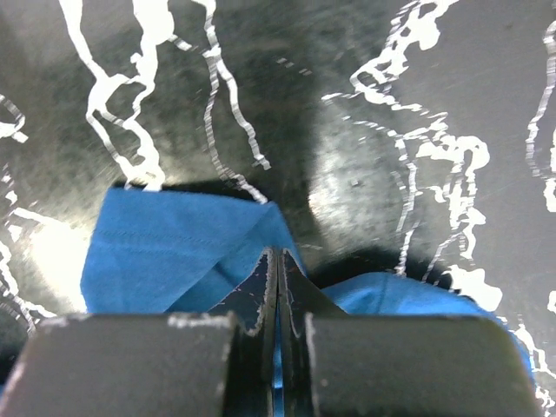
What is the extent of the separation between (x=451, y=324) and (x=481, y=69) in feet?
0.448

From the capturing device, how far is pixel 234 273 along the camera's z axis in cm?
15.4

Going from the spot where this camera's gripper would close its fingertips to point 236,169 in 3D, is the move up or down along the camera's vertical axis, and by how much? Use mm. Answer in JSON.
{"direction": "up", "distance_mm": 37}

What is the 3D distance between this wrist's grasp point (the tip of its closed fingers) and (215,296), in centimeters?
3.4

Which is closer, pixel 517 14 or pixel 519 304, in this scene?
pixel 517 14

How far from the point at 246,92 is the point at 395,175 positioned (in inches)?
2.84

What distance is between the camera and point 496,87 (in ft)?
0.449

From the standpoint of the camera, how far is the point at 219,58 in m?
0.126

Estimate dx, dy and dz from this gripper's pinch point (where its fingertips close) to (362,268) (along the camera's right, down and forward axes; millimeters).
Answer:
(41, 8, 15)

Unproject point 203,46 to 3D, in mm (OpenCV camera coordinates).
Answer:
(-28, -61, 124)

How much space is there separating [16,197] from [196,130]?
3.19 inches

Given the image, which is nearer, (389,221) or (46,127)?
(46,127)

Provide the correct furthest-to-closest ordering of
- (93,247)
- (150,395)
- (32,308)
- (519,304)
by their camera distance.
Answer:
(519,304) > (32,308) > (93,247) > (150,395)

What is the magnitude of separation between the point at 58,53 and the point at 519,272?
0.226 metres

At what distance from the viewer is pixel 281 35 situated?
4.89 inches

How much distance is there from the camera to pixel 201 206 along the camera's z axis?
0.439ft

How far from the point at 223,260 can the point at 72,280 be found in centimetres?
7.1

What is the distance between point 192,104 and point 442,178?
111 millimetres

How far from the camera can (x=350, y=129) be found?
13.9 centimetres

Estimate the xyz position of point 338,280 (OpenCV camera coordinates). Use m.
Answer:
(0.028, 0.033, 0.166)

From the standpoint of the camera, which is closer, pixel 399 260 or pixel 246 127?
pixel 246 127

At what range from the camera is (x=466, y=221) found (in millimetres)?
159

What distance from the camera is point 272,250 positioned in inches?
5.56

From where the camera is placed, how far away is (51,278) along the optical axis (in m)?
0.154

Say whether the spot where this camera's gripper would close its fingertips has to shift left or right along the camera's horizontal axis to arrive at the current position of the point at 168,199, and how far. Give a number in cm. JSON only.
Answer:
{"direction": "left", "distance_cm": 4.4}

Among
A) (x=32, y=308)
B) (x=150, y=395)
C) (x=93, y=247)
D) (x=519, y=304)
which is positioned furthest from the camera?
(x=519, y=304)

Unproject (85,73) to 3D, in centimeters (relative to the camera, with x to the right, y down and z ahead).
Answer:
(-7.2, -5.1, 12.4)
